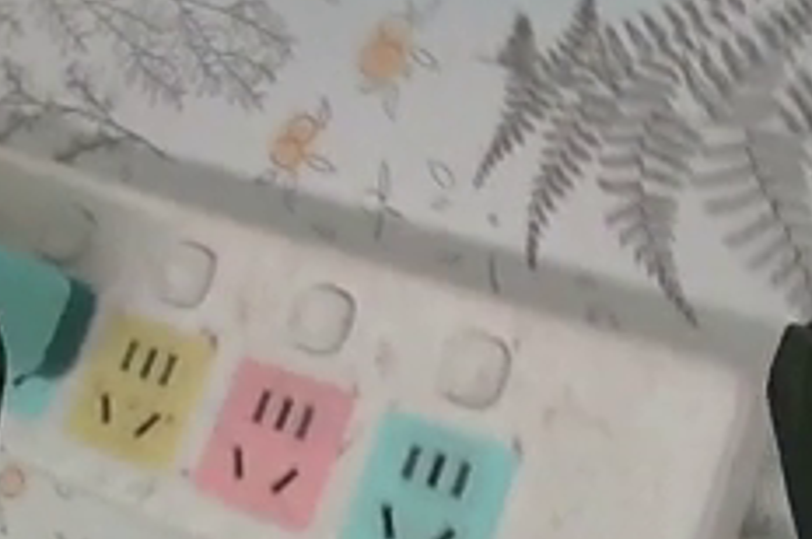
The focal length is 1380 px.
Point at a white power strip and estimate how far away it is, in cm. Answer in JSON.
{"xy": [512, 481], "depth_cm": 29.7}
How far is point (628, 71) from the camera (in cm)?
35.5
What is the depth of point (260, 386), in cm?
33.0
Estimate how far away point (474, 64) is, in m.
0.374
